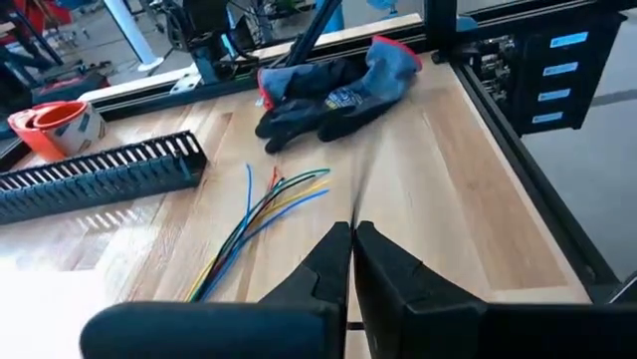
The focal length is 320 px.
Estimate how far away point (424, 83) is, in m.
0.421
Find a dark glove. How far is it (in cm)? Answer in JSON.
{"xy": [334, 115], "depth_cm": 38.1}
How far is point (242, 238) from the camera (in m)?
0.300
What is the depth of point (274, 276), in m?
0.262
